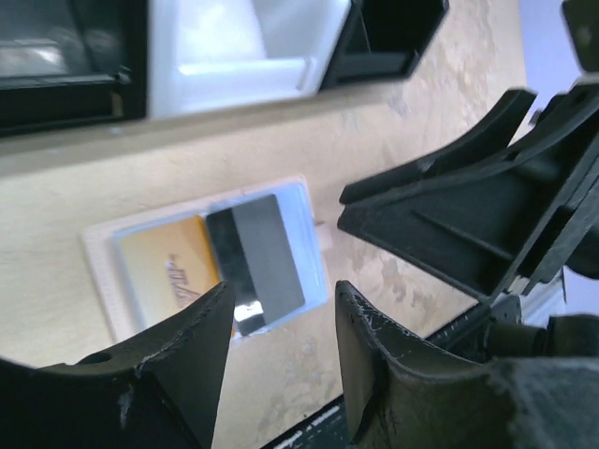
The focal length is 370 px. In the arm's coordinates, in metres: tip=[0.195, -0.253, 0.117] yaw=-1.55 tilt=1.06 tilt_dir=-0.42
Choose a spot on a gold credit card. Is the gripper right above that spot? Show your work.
Gold credit card: at (167, 257)
Going straight down, the gripper lands at: (188, 277)
Error right in the image ≈ -0.014 m
Error up in the image ≈ 0.013 m
Image right, in the arm's axes = (cos(yaw), sin(yaw)) = (cos(-1.55), sin(-1.55)) = (0.021, -1.000)
Image up, in the arm's axes = (-sin(yaw), cos(yaw)) = (1.000, 0.021)
Move = error right × image right + error up × image up = -0.014 × (0.021, -1.000) + 0.013 × (1.000, 0.021) = (0.013, 0.014) m
Target = tip + move = (0.195, -0.253) + (0.013, 0.014) = (0.208, -0.239) m
Length of the move = √(0.013² + 0.014²) = 0.019 m
Lined up (within 0.02 m)? 0.019 < 0.02, so yes
